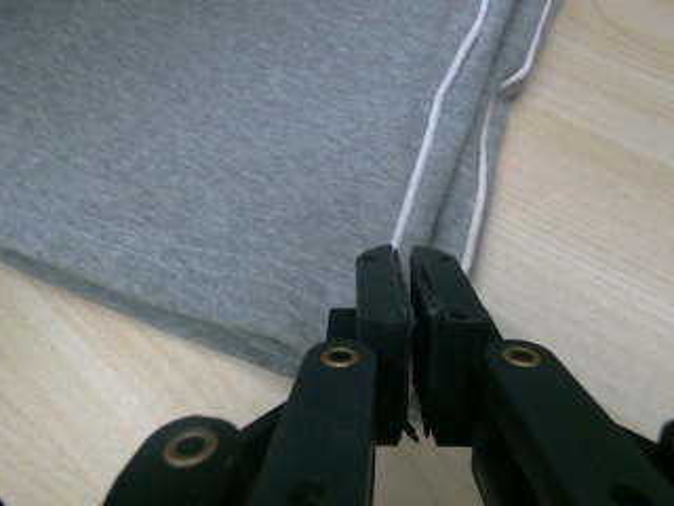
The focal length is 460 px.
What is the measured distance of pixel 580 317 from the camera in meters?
0.125

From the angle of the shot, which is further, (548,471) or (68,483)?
(68,483)

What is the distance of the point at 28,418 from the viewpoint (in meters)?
0.130

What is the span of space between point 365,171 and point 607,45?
10.8cm

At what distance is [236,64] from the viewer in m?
0.179

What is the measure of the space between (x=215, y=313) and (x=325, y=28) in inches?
4.91

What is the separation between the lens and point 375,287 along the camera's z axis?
0.089 metres

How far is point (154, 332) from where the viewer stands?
0.441 ft

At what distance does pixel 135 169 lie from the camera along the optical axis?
16.0cm

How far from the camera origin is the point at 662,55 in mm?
163

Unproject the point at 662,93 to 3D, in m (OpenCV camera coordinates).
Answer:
(0.116, -0.057, 0.156)

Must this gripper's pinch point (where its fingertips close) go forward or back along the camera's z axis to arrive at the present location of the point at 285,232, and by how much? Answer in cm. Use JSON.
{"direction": "forward", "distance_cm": 3.2}

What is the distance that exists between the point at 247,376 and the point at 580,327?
0.093m

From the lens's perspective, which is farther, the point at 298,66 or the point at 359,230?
the point at 298,66

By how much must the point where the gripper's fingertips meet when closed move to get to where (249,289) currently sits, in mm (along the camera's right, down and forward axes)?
(-39, 2, 18)

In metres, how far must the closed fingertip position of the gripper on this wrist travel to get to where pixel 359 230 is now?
0.036

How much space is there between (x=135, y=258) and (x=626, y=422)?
0.460 ft

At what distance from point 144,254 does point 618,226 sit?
14.4cm

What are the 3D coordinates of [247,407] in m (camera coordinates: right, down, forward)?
(-0.024, 0.042, 0.125)

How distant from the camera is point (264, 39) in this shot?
0.601ft

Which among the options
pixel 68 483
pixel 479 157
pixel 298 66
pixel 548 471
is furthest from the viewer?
pixel 298 66

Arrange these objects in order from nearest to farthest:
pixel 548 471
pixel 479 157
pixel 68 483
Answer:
1. pixel 548 471
2. pixel 68 483
3. pixel 479 157

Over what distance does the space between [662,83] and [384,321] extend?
154 mm

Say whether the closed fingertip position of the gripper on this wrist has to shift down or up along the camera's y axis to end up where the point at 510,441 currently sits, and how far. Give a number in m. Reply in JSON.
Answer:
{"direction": "down", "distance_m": 0.017}

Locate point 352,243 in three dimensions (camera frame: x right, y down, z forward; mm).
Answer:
(5, -3, 140)

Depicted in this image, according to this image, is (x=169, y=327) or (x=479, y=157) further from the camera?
(x=479, y=157)

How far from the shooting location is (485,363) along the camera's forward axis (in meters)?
0.070
